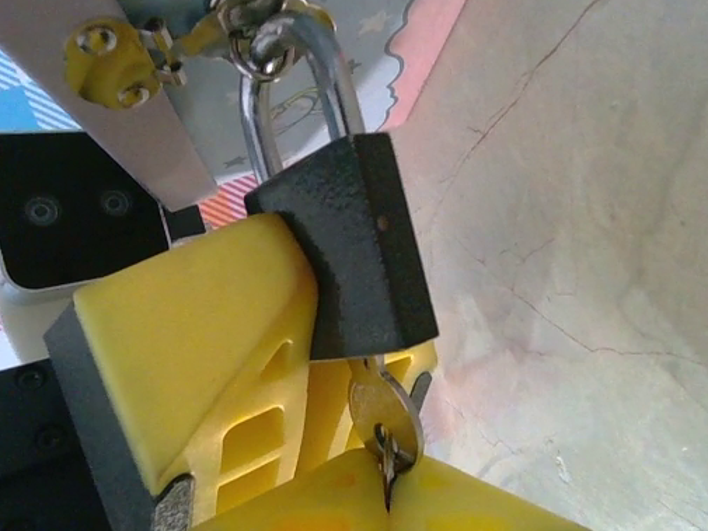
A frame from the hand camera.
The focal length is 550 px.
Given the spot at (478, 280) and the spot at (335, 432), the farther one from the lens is the spot at (478, 280).
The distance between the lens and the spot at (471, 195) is 5.5 inches.
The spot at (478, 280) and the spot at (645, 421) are 2.6 inches apart.
